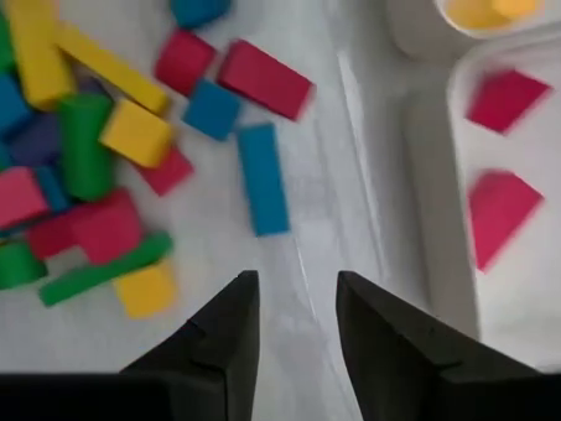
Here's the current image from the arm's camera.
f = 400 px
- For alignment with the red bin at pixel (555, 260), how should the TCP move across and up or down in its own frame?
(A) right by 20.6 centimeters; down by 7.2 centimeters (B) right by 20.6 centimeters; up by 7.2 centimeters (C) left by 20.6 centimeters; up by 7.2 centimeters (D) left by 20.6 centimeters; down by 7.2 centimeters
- (A)
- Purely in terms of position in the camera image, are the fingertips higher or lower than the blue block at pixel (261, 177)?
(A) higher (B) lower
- (B)
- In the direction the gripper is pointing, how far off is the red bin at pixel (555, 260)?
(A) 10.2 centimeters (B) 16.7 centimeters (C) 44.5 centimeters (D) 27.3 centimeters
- (B)
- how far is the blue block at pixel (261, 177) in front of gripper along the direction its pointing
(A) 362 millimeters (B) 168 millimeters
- (B)
